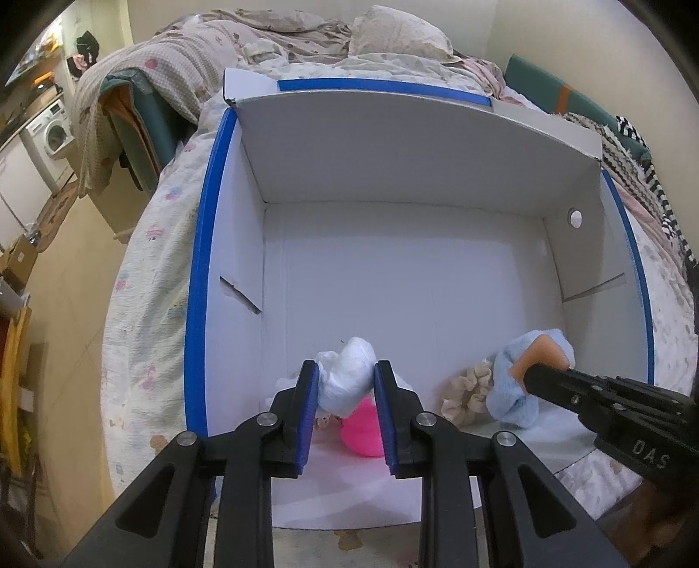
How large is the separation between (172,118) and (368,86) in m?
0.351

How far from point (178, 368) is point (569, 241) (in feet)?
1.402

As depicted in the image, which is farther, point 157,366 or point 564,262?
point 564,262

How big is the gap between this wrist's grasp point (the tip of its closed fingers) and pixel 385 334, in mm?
94

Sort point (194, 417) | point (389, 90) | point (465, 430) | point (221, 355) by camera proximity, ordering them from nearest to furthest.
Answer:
point (194, 417) < point (221, 355) < point (465, 430) < point (389, 90)

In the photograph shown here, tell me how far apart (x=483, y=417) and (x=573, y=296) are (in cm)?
17.5

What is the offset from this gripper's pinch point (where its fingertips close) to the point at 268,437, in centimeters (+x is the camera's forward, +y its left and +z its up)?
(-5.8, 2.4, -0.8)

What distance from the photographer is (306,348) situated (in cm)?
21.3

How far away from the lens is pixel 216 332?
119 millimetres

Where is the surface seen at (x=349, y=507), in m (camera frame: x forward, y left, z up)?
(0.094, -0.001, -0.095)

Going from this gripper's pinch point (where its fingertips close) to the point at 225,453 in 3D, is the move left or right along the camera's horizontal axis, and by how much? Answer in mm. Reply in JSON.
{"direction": "left", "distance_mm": 36}

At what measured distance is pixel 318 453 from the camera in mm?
168

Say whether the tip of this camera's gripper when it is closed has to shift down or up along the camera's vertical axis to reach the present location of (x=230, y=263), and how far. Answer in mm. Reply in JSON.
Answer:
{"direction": "up", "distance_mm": 54}

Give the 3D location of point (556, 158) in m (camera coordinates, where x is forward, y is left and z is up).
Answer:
(0.164, -0.191, 0.126)

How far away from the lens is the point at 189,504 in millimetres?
42

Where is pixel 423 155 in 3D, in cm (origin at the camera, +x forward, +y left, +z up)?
(18.7, -6.1, 11.3)

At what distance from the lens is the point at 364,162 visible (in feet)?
0.641

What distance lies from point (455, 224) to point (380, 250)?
0.087 metres

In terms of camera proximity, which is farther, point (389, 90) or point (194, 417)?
point (389, 90)

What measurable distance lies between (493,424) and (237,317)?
0.707ft

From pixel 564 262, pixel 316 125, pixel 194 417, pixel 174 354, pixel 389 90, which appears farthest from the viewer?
pixel 389 90

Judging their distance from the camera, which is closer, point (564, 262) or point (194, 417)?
point (194, 417)

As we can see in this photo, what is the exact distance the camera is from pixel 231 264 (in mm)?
146

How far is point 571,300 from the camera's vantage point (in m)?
0.225

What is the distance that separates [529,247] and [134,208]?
0.981 m

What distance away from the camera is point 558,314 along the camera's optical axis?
0.768 ft

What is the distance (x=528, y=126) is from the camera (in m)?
0.141
